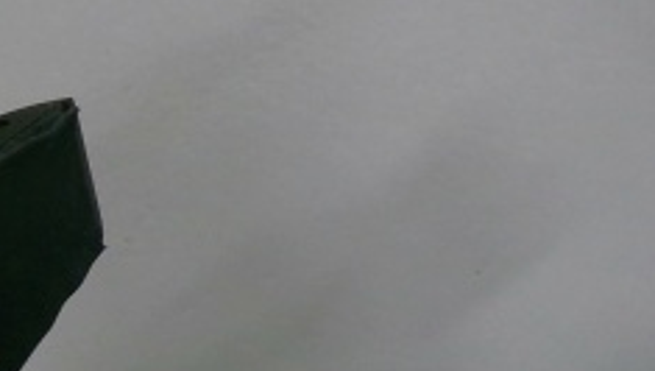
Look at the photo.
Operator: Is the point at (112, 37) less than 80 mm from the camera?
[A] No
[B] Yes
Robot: A
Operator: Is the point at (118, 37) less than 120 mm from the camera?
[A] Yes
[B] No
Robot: B
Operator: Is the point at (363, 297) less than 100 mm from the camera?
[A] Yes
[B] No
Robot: B
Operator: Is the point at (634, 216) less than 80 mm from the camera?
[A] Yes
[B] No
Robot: B
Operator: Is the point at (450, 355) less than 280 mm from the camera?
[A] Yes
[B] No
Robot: A
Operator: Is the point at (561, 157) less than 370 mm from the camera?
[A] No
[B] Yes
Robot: B
